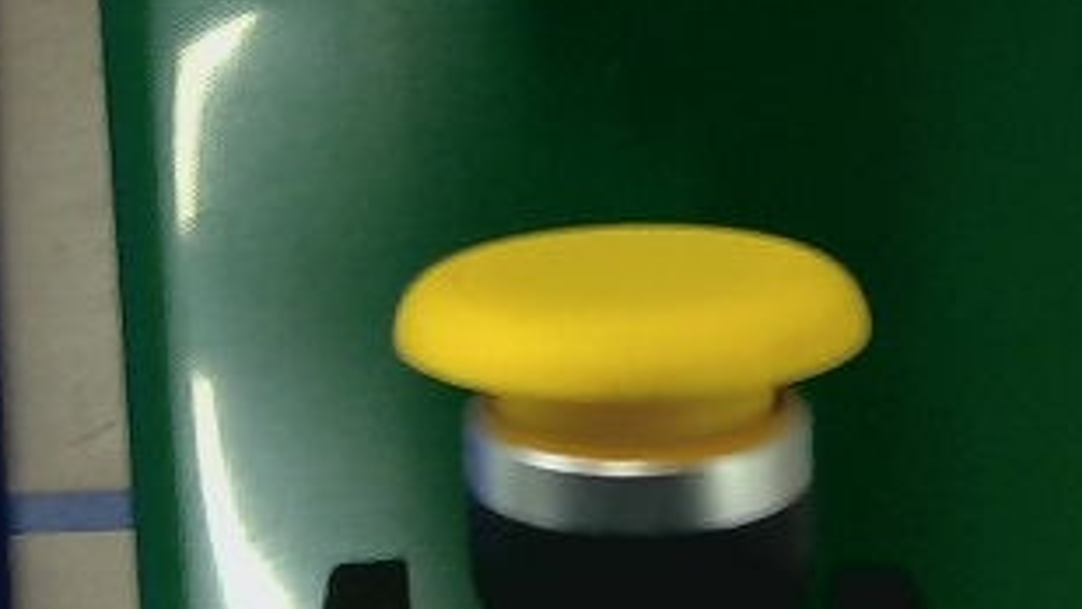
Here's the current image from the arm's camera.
At full length, the yellow button measures close to 42 mm.
The yellow button appears at a camera distance of 135 mm.
